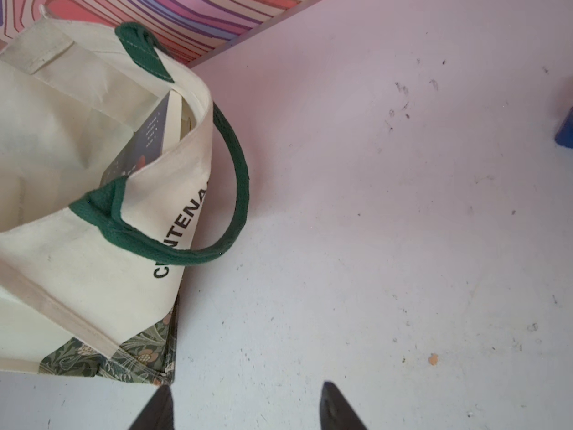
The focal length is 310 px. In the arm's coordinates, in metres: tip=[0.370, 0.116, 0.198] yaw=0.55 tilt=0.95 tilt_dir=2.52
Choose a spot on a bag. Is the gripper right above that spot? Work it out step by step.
Bag: pixel (38, 189)
Spot straight below the gripper: (360, 376)
Offset right in the picture: about -0.336 m
Offset up in the picture: about 0.187 m
Picture right, in the arm's axes = (cos(yaw), sin(yaw)) = (cos(0.55), sin(0.55)) = (0.853, 0.523)
Picture up, in the arm's axes = (-sin(yaw), cos(yaw)) = (-0.523, 0.853)
Move = offset right * picture right + offset up * picture up = -0.336 * (0.853, 0.523) + 0.187 * (-0.523, 0.853) = (-0.384, -0.016) m
Goal = tip + move = (0.370, 0.116) + (-0.384, -0.016) = (-0.014, 0.100) m
Length of the move = sqrt((-0.384)^2 + (-0.016)^2) = 0.384 m
Lined up (within 0.02 m)? 0.384 >= 0.02, so no
